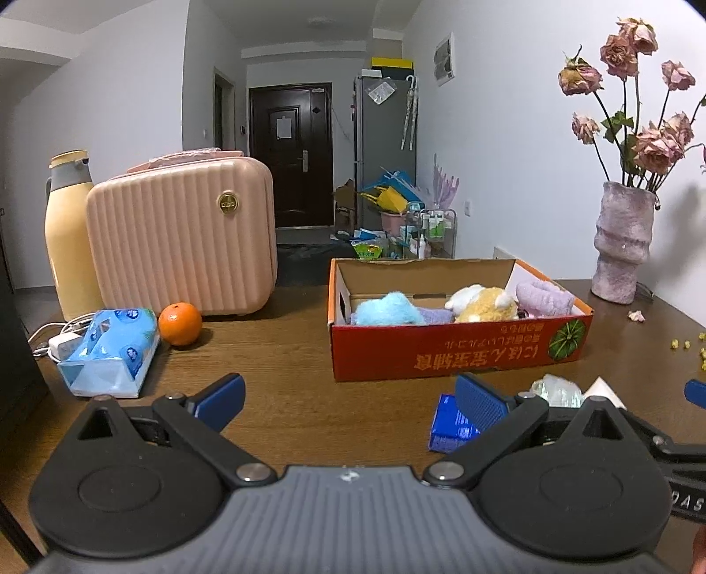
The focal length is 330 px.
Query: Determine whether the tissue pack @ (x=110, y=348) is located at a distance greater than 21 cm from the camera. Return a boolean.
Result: true
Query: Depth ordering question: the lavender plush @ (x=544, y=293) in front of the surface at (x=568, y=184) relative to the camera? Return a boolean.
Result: true
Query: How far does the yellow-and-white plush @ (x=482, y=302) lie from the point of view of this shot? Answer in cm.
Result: 37.4 cm
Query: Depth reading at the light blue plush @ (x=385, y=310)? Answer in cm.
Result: 34.3 cm
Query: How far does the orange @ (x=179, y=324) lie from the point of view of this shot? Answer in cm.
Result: 39.3 cm
